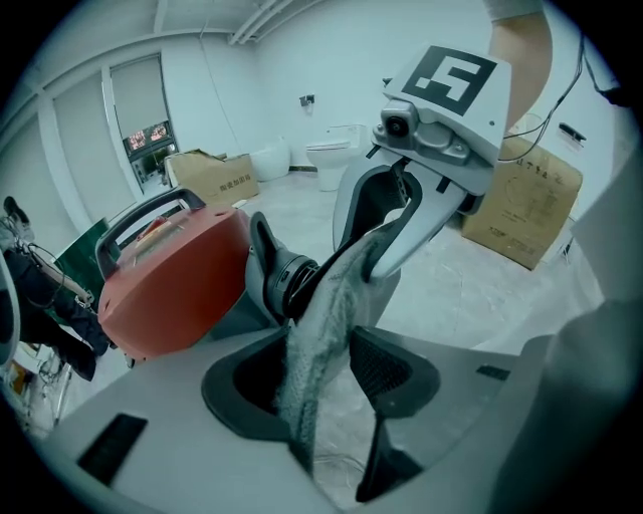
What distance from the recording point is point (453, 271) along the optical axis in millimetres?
570

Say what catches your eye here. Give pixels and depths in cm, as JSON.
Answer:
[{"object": "ribbed collar", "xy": [292, 286], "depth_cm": 11.6}]

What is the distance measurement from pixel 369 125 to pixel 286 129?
4.496 ft

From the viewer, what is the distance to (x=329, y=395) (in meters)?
0.33

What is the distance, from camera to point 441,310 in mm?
454

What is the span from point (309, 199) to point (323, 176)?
28.6 centimetres

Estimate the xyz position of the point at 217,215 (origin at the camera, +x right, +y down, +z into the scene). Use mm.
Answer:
(-94, -36, 121)

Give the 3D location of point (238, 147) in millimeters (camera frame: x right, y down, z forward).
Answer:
(-1348, -1767, 2011)

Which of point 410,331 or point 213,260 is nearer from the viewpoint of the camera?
point 213,260

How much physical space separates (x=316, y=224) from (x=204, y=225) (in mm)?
892

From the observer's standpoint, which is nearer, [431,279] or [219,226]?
[219,226]

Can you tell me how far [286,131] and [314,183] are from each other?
1267 millimetres

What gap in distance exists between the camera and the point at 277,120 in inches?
77.60

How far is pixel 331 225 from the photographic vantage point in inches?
37.43

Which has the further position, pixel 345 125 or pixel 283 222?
pixel 345 125

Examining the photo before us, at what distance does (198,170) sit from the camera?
1015 millimetres

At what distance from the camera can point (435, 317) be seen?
44.1 cm

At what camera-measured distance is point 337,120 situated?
1537 mm
